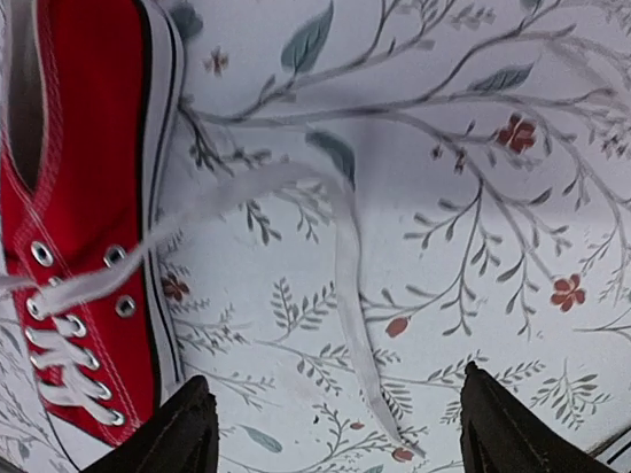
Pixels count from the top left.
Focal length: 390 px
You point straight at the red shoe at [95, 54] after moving 79mm left and 83mm up.
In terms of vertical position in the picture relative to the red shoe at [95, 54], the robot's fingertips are further down.
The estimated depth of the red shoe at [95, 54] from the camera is 106mm.
